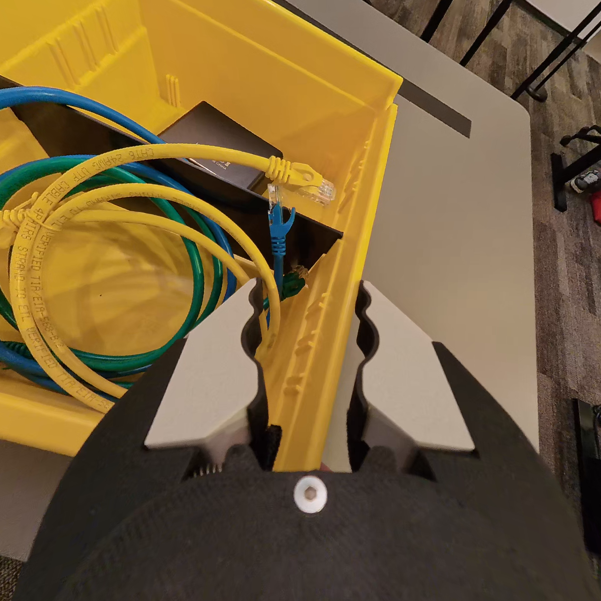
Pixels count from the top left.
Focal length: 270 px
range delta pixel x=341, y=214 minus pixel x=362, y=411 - 12 centimeters
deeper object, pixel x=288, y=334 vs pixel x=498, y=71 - Pixel x=498, y=71
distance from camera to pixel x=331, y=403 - 11 centimeters
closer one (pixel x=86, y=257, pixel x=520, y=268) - Pixel x=86, y=257
